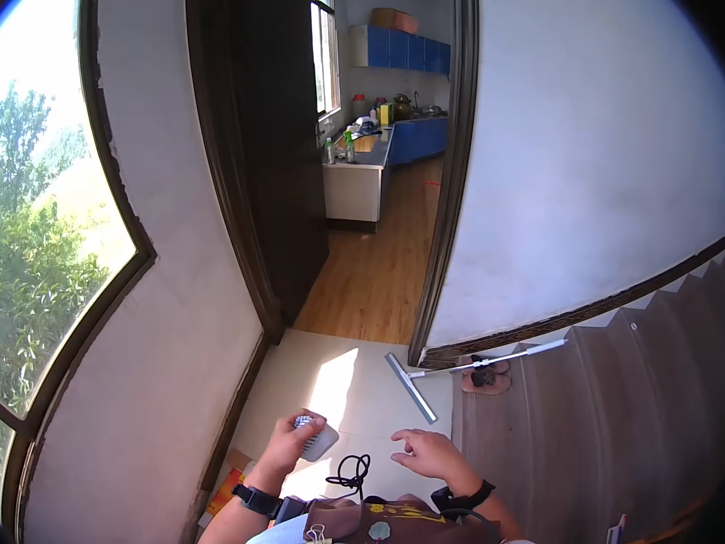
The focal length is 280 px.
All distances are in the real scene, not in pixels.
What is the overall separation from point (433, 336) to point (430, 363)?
224 mm

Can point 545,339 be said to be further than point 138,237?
Yes

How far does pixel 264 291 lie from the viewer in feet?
4.36

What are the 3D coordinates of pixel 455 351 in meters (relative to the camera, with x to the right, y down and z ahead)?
(0.473, 0.398, 1.315)

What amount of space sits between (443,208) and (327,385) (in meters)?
1.04

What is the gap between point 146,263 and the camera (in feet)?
2.12

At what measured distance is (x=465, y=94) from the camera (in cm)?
60.8

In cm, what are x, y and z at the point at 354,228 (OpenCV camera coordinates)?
(-6.6, -35.1, 222.8)

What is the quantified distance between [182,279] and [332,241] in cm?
145.1

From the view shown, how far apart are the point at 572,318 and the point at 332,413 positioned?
50.16 inches

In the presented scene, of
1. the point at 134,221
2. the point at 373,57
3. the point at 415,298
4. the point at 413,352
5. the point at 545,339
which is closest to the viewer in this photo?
the point at 134,221

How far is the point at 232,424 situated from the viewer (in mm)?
1110

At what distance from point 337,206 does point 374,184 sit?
0.34m

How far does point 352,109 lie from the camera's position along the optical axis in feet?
8.76

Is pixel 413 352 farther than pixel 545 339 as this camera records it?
Yes

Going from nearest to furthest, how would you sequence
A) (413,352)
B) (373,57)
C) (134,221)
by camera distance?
1. (134,221)
2. (413,352)
3. (373,57)

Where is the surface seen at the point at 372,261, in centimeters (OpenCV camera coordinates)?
(7.3, -7.9, 211.4)

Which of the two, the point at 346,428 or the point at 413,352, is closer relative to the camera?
the point at 346,428

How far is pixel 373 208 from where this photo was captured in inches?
84.73

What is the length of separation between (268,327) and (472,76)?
143.1 centimetres

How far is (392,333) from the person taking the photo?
1624 mm

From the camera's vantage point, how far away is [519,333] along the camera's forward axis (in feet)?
3.79

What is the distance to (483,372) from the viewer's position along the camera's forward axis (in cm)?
118.0
